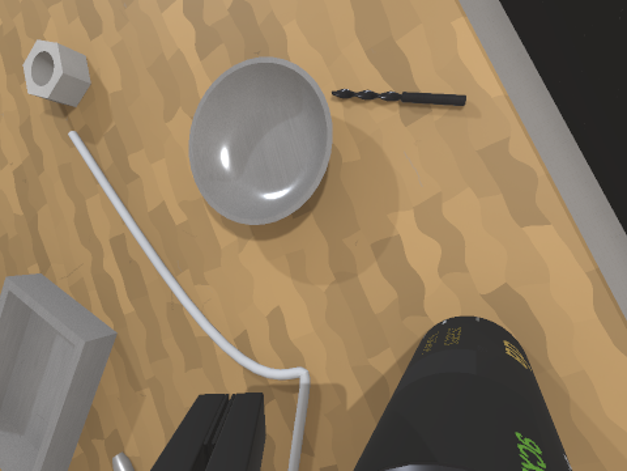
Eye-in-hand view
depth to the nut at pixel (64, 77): 0.274 m.
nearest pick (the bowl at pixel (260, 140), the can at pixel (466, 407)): The can.
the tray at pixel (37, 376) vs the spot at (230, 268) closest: The spot at (230, 268).
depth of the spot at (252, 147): 0.228 m.
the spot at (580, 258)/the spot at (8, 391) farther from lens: The spot at (8, 391).
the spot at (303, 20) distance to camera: 0.218 m.
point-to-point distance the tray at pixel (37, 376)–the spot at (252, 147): 0.259 m.
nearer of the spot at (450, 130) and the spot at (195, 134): The spot at (450, 130).
